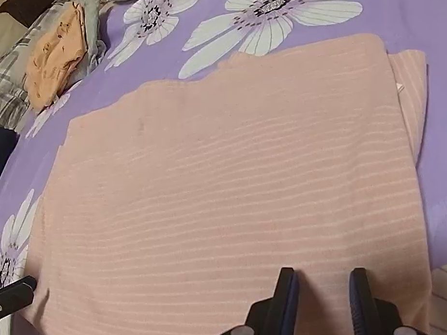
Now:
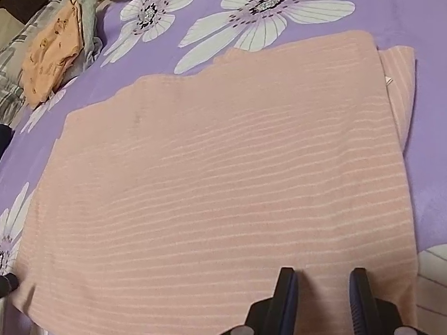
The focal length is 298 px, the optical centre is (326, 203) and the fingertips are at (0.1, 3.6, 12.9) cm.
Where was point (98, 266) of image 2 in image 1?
[104, 279]
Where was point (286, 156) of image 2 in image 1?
[295, 169]
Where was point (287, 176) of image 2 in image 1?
[297, 192]
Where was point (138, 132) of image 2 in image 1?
[142, 140]
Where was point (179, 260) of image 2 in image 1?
[186, 278]
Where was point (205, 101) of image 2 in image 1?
[209, 109]
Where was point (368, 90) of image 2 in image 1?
[378, 99]
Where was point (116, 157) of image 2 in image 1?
[120, 166]
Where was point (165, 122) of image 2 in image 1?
[169, 130]
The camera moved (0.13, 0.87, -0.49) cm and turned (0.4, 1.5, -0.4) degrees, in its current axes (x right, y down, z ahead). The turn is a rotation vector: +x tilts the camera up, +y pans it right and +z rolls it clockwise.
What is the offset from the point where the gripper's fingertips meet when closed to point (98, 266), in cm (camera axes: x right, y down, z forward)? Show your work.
Same point in image 1: (104, 279)
Lens distortion: too large to triangulate
Depth by eye ≈ 15.2 cm
Right of the camera ≈ -15.2 cm
Down from the camera ≈ 4.2 cm
From the fingertips = (right, down, depth) − fingertips = (-15.2, 4.2, 15.2) − (0.1, 3.6, 12.9) = (-15.3, 0.6, 2.3) cm
Would the fingertips close on that exact spot? no
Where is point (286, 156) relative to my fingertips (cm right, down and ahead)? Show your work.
Same point in image 1: (295, 169)
Lens distortion: small
Without the rotation = (295, 169) rotated by (-0.4, -1.5, 0.4) degrees = (287, 171)
Disparity in y = 171 − 156 = 15 px
Pixels from centre = 171 − 203 = -32 px
Depth = (focal length × move down − pixels from centre × move ahead) / disparity = (298 × 0.87 − (-32) × (-0.49)) / 15 = (259.26 − 15.68) / 15 = 243.58 / 15 = 16.2 cm
Right of the camera = (x − centre x) × depth / focal length = (286 − 326) × 16.2 / 298 = -2.2 cm
Down from the camera = (y − centre y) × depth / focal length = (156 − 203) × 16.2 / 298 = -2.6 cm
From the fingertips = (right, down, depth) − fingertips = (-2.2, -2.6, 16.2) − (0.1, 3.6, 12.9) = (-2.3, -6.2, 3.3) cm
Would the fingertips close on that exact spot? no
